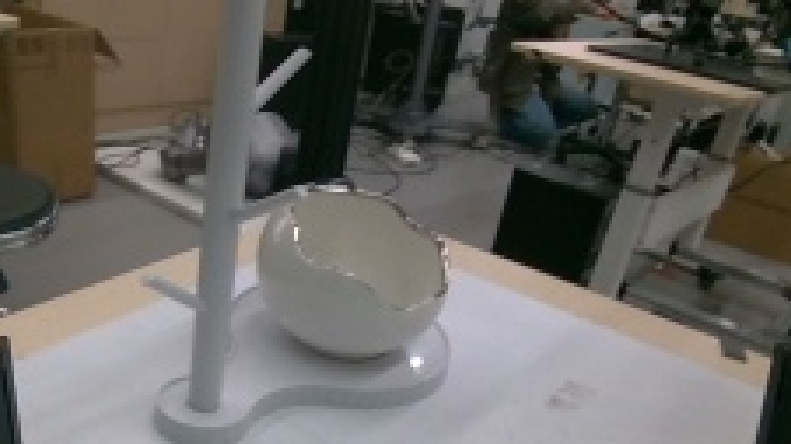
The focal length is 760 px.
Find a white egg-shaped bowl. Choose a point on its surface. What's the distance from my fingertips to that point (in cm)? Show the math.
Where the fingertips would meet: pixel (373, 378), depth: about 11.4 cm
White egg-shaped bowl: pixel (348, 302), depth: about 48.4 cm
Forward = object depth - fingertip depth = 48.4 - 11.4 = 37.0 cm
Right of the fingertips: about 1.5 cm
Down from the fingertips: about -2.4 cm
Straight-line distance = sqrt(forward^2 + right^2 + down^2) = sqrt(37.0^2 + 1.5^2 + (-2.4)^2) = 37.1 cm
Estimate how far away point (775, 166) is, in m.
2.706
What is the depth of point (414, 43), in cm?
394.7
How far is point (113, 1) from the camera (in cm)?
287.3
